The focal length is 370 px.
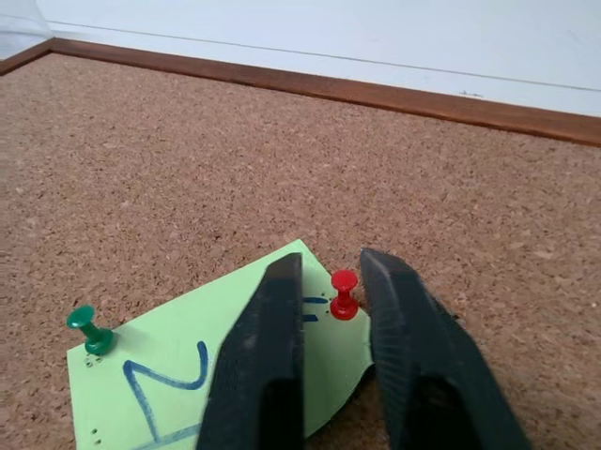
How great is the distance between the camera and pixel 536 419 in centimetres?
8.0

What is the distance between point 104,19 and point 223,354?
1.292 ft

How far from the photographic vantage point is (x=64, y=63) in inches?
9.84

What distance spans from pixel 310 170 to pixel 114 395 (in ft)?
0.32

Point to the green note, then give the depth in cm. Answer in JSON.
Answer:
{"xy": [169, 345], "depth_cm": 10.0}

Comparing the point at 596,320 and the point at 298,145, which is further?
the point at 298,145

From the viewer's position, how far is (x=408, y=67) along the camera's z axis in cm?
22.3

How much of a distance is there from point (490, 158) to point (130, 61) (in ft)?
0.71

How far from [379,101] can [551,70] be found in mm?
113

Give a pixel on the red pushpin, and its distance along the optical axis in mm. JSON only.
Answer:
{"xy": [345, 292], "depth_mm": 94}

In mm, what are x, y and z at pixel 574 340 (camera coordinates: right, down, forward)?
(69, 28, 90)

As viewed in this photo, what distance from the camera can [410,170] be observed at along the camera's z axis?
14.0 cm

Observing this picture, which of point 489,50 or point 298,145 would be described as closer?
point 298,145

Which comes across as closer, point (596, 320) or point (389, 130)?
point (596, 320)

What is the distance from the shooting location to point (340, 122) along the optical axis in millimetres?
167

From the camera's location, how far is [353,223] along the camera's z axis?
12.4 centimetres

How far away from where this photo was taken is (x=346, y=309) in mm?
99

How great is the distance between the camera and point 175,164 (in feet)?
0.51

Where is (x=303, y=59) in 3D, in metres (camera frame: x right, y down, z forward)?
(0.006, -0.111, 0.245)
